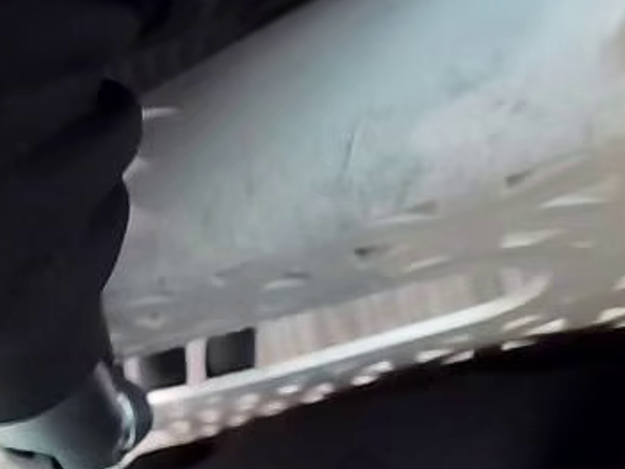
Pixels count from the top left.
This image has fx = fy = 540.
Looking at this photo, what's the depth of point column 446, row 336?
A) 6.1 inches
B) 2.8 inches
A) 6.1 inches
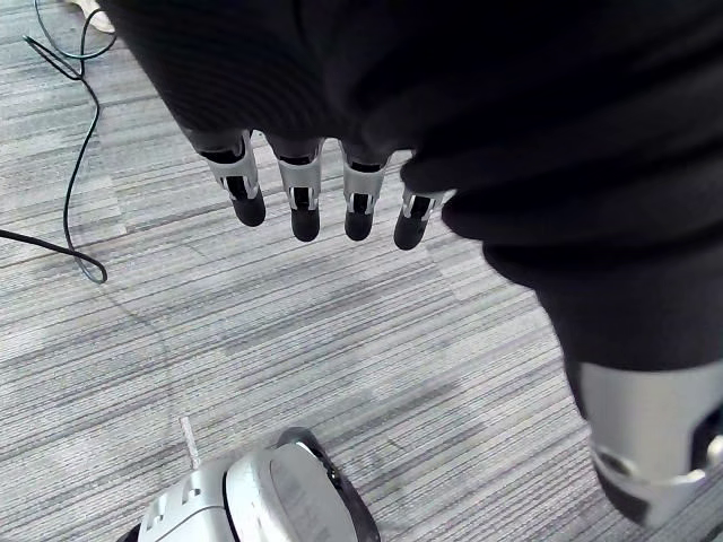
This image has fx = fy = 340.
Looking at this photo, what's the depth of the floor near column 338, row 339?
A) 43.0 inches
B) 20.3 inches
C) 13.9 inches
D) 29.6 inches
B) 20.3 inches
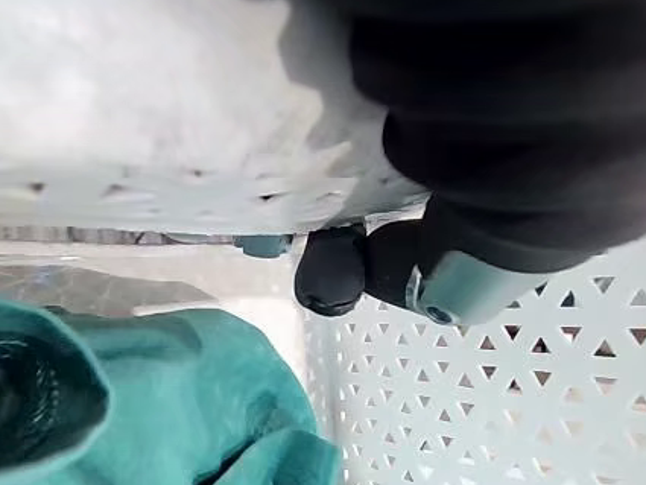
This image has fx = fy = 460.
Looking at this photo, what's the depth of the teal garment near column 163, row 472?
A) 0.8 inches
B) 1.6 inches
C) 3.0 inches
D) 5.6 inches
D) 5.6 inches
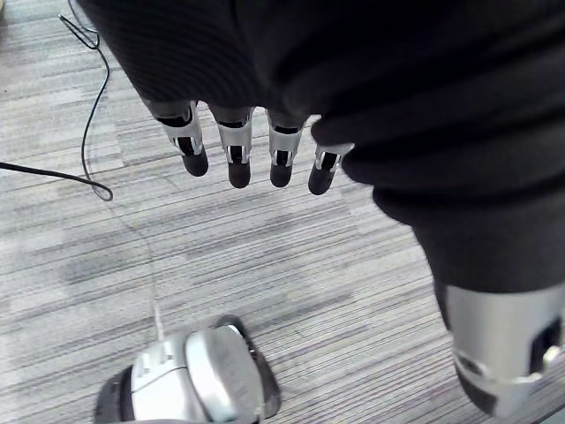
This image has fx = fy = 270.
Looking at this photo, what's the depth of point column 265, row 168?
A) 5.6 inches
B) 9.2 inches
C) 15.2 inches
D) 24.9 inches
D) 24.9 inches
